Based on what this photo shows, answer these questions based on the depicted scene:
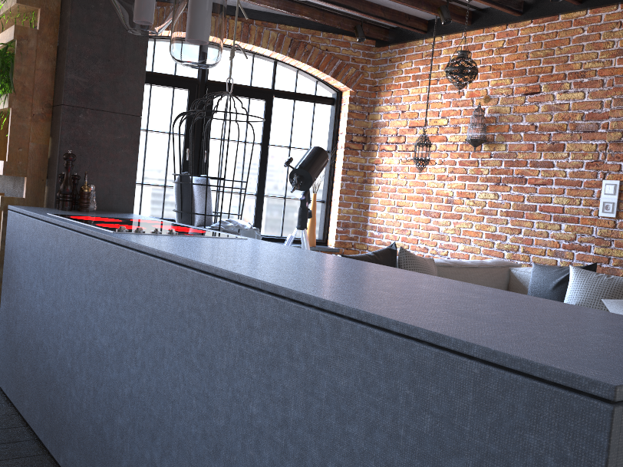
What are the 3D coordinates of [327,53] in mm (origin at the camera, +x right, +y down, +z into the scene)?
(162, -1784, 6710)

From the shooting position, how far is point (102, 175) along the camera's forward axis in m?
3.38

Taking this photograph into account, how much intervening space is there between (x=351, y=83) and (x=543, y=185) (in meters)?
2.33

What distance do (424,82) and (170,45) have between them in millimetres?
4202

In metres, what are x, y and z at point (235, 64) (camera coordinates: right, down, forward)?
(-4.93, -10.90, 43.61)

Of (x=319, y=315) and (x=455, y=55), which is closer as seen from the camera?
(x=319, y=315)

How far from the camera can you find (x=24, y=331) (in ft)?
9.14

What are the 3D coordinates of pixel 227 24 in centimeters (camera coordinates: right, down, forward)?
(-79, -196, 634)

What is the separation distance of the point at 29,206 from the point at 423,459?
8.81 ft

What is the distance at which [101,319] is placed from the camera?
81.4 inches

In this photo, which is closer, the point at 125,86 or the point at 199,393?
the point at 199,393

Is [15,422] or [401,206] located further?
[401,206]

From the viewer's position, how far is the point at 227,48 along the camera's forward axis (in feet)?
21.8

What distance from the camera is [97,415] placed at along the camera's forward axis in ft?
6.74

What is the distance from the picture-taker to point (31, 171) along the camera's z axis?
3.31m

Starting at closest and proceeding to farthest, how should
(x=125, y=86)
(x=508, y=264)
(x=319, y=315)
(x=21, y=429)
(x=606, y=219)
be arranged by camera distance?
(x=319, y=315) → (x=21, y=429) → (x=125, y=86) → (x=606, y=219) → (x=508, y=264)

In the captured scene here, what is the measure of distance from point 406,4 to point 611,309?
9.18 ft

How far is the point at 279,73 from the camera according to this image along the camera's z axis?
144 ft

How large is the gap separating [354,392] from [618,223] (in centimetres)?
421

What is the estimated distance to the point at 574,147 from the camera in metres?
5.07

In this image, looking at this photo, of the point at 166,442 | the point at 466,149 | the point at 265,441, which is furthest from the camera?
the point at 466,149

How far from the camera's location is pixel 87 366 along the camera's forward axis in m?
2.15

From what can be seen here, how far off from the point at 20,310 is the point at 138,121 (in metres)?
1.14
